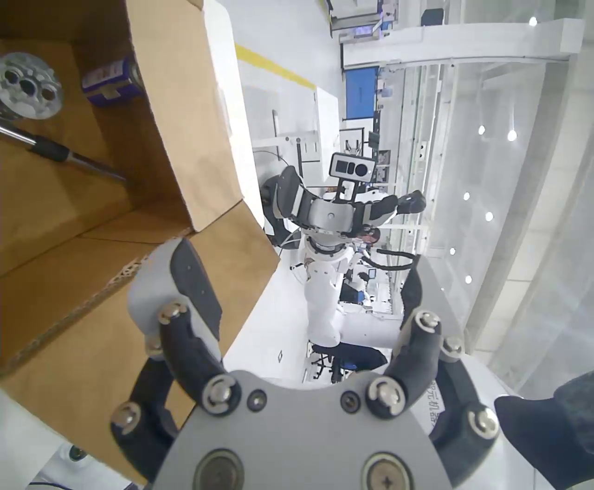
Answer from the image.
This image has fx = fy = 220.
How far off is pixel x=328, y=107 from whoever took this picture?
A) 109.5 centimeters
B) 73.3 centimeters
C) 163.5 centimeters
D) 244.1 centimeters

C) 163.5 centimeters

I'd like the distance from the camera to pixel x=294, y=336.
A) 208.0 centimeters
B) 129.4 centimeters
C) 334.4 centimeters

C) 334.4 centimeters

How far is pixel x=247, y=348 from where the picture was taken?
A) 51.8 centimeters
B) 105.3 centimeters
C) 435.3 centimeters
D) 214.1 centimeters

D) 214.1 centimeters

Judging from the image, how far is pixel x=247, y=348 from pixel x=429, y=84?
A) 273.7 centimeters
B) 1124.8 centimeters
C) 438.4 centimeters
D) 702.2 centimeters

D) 702.2 centimeters

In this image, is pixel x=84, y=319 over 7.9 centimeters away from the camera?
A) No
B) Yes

B) Yes

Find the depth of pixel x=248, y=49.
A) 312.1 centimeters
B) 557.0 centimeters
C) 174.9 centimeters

C) 174.9 centimeters

